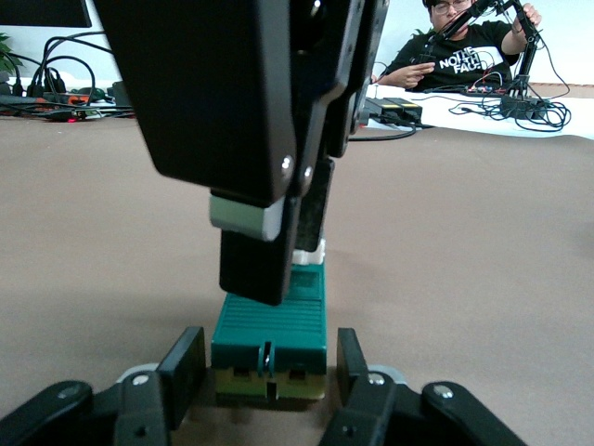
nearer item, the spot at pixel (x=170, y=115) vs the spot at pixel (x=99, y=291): The spot at pixel (x=170, y=115)
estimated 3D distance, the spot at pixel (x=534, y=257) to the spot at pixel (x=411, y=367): 5.8 in
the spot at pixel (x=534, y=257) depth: 9.6 in
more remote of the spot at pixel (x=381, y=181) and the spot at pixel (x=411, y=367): The spot at pixel (x=381, y=181)
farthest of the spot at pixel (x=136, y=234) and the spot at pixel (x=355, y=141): The spot at pixel (x=355, y=141)
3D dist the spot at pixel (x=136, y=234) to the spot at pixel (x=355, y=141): 14.0 in
